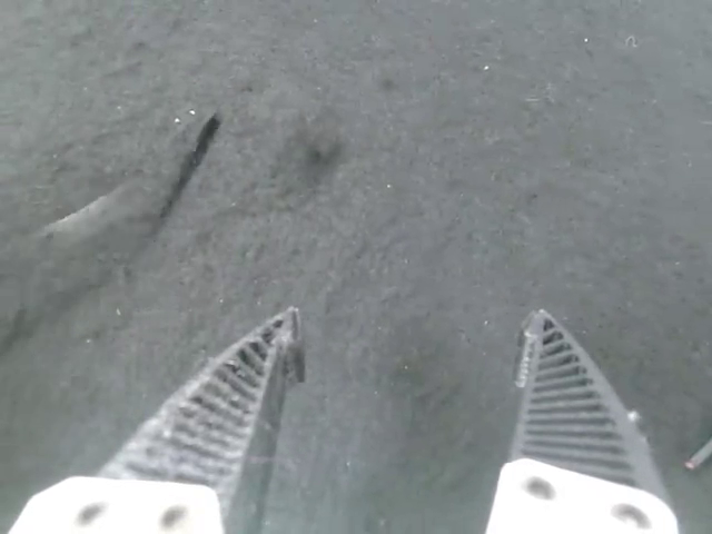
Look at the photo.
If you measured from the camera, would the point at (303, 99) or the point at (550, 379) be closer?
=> the point at (550, 379)
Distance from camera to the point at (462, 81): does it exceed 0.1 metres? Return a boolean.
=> true
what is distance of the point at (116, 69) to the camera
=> roughly 0.206 metres
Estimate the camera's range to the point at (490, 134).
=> roughly 0.198 metres
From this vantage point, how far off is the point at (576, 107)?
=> roughly 0.202 metres
